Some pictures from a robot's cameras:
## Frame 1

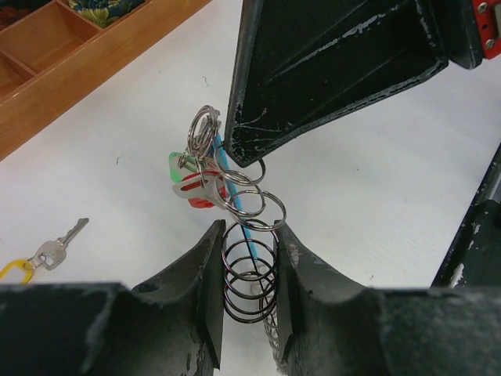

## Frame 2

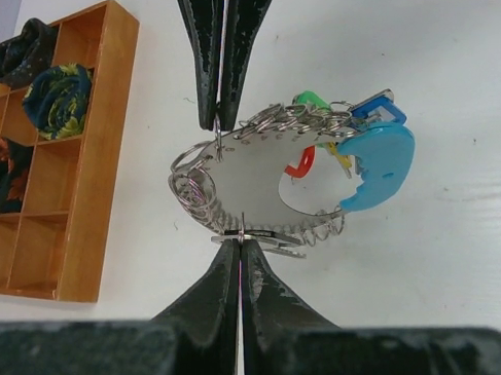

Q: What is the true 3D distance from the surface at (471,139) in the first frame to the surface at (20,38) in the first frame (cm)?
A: 50.9 centimeters
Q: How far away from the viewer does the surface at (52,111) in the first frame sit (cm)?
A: 32.3 centimeters
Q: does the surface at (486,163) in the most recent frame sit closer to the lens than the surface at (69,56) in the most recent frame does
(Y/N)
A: Y
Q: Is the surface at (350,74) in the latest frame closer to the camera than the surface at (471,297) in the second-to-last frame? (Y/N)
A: N
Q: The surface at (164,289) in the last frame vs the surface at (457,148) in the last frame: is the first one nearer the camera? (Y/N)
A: N
